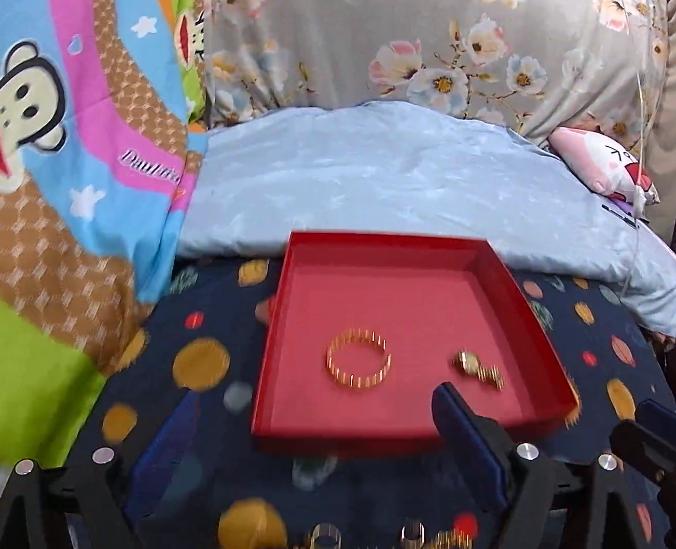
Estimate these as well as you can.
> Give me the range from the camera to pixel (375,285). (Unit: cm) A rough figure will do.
About 36cm from the camera.
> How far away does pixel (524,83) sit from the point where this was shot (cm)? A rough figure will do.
About 84cm.
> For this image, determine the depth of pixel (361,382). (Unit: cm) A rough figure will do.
Maybe 25cm.
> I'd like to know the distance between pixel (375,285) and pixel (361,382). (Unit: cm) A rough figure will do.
Straight line: 13cm.
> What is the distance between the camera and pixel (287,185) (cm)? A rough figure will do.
I'd estimate 49cm.
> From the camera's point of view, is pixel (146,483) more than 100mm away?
no
